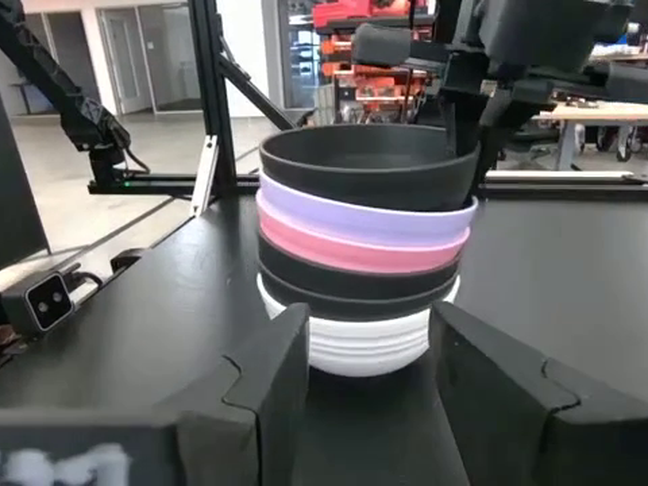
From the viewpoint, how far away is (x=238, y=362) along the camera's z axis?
73mm

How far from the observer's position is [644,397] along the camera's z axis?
0.293 metres

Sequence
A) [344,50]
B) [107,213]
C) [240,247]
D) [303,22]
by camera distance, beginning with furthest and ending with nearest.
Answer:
1. [303,22]
2. [107,213]
3. [344,50]
4. [240,247]

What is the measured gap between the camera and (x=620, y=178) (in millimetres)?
707

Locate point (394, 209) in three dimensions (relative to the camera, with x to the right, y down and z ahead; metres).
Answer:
(0.038, -0.017, 0.232)

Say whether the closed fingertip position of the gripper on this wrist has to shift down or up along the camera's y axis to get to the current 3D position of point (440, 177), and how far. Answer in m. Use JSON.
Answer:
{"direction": "up", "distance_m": 0.054}

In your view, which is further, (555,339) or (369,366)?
(555,339)

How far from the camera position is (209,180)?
73.1 centimetres

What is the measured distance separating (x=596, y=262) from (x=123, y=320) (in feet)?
1.628

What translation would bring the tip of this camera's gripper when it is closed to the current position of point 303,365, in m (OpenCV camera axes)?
(-0.015, 0.006, -0.018)

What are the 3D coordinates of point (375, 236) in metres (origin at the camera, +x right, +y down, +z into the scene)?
(0.028, -0.003, 0.235)

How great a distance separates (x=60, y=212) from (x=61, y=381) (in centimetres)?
356.6

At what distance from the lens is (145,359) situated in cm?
35.9

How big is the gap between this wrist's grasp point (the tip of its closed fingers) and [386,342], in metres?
0.161

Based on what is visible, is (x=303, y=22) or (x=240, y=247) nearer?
(x=240, y=247)

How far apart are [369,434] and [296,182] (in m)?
0.167

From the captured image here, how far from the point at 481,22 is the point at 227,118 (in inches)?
22.07

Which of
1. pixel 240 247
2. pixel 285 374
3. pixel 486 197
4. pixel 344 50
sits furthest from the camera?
pixel 344 50

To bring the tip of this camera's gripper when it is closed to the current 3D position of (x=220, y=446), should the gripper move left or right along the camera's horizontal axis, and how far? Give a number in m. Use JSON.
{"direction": "left", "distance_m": 0.022}

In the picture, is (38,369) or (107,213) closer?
(38,369)

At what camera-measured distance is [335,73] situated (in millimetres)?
2404

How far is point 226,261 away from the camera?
1.722 feet

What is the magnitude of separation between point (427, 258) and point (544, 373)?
7.13 inches

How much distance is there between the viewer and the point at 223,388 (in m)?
0.063

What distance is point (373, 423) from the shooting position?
28.8 cm

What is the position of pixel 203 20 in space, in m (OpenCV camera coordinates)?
(-0.188, -0.344, 0.676)

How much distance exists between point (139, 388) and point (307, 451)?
5.63 inches
